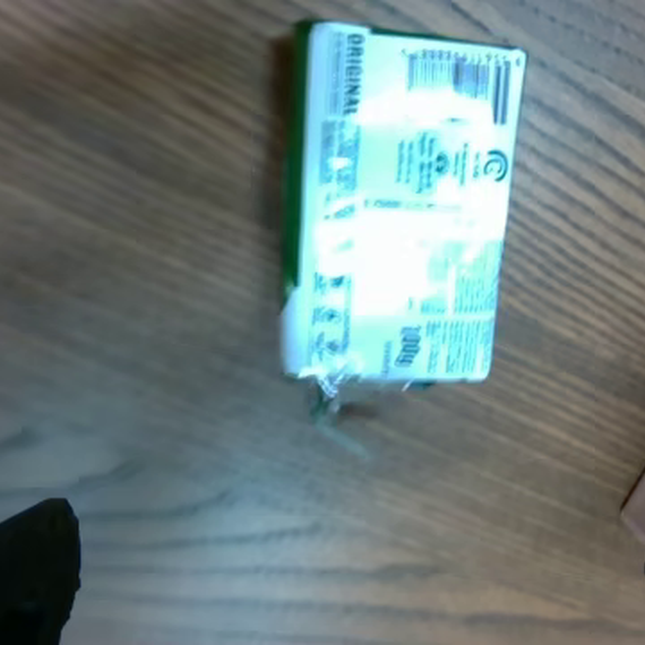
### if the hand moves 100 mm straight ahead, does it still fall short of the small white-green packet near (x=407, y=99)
nope

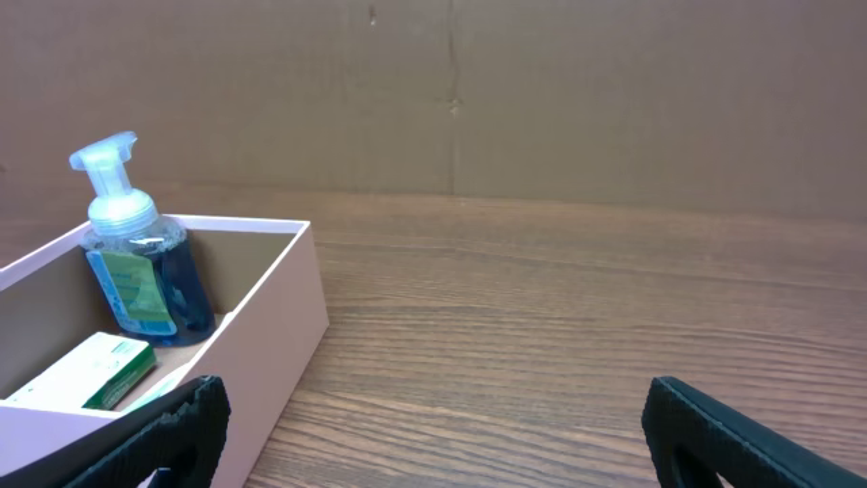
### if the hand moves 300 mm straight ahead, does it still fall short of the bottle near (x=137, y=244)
nope

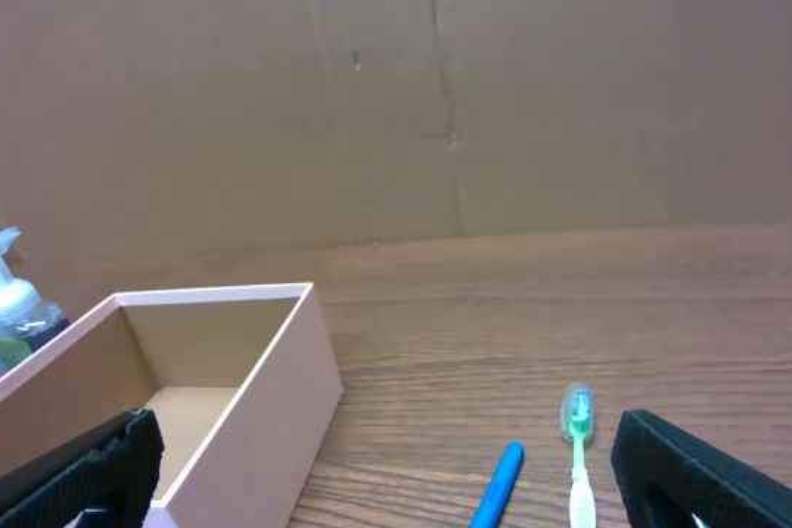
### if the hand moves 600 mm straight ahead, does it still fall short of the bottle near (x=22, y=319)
nope

